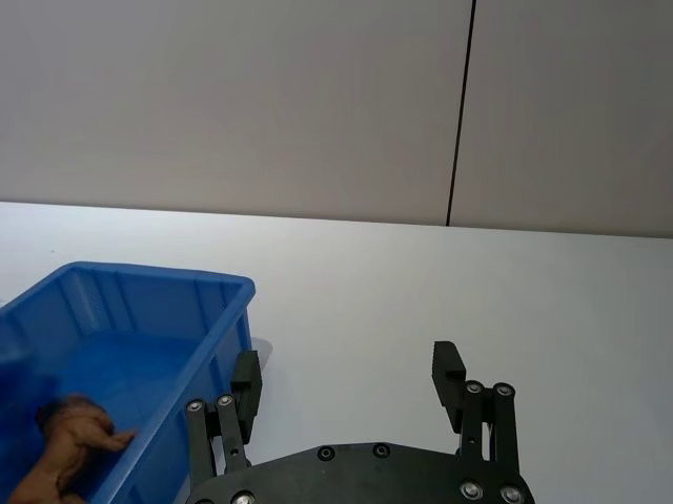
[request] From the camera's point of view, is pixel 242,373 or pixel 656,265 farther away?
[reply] It's pixel 656,265.
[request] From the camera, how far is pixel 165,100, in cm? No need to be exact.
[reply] I'd estimate 54 centimeters.
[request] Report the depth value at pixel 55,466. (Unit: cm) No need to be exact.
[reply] The depth is 23 centimeters.
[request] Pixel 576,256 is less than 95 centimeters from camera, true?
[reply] yes
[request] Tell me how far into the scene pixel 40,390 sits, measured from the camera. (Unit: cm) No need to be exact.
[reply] I'd estimate 32 centimeters.
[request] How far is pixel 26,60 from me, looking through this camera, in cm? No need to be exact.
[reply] That's 53 centimeters.
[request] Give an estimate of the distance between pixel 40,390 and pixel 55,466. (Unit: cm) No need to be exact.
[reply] Somewhere around 11 centimeters.
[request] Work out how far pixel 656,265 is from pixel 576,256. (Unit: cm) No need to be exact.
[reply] Close to 8 centimeters.
